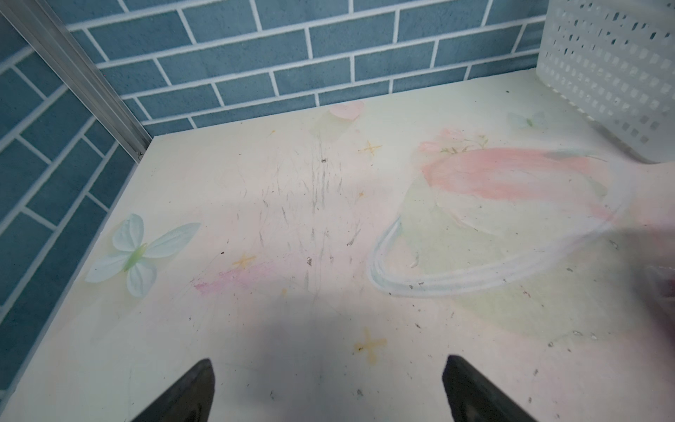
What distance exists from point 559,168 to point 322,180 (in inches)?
9.90

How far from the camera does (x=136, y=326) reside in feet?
0.691

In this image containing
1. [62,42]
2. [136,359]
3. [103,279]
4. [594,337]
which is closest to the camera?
[594,337]

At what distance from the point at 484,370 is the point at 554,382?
41 millimetres

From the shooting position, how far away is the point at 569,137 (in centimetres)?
27.0

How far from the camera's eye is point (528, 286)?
0.611 feet

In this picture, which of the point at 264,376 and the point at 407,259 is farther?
the point at 407,259

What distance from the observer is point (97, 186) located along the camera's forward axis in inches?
13.97

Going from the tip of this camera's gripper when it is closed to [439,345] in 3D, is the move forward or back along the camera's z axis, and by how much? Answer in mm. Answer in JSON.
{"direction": "forward", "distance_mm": 78}

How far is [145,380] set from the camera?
0.605 feet

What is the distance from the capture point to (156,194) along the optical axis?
1.012ft

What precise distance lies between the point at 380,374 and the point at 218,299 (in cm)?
14.9

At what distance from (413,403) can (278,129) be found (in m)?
0.342

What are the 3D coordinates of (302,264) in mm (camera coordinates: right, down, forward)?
(-24, 31, 222)

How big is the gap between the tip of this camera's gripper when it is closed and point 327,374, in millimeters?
89

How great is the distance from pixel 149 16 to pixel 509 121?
472 mm

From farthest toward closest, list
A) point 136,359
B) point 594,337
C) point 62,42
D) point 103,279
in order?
point 62,42
point 103,279
point 136,359
point 594,337

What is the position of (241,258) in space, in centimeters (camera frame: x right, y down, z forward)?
(-8.7, 2.6, 23.6)

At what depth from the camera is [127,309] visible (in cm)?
22.1

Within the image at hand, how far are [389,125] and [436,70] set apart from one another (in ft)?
0.490

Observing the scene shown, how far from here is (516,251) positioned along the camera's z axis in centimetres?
20.4

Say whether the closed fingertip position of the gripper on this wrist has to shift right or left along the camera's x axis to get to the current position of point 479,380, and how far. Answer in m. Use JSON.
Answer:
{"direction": "right", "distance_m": 0.050}

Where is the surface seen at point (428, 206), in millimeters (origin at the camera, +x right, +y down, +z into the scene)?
(102, -22, 241)

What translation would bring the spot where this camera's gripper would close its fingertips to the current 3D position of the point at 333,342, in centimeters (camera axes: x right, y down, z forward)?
(0.5, 3.0, 8.8)

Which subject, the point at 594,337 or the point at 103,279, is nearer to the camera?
the point at 594,337

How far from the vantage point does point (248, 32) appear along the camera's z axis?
321 mm
